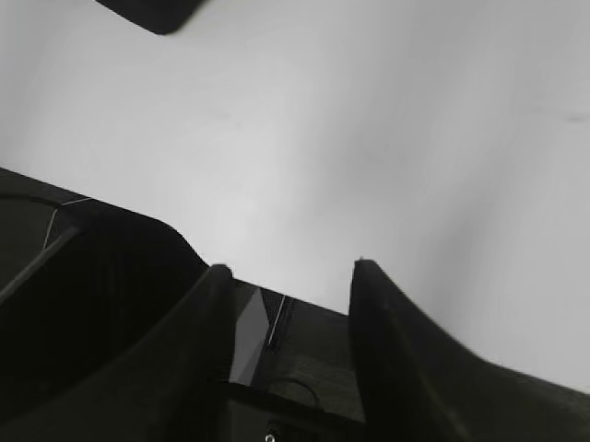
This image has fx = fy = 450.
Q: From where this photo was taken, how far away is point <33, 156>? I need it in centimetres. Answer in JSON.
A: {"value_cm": 34.7}
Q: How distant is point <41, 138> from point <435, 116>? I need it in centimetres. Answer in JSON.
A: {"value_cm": 28.9}
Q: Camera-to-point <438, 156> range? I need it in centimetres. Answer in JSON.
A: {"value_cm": 30.9}
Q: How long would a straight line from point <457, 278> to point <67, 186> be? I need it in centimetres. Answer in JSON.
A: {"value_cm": 29.5}
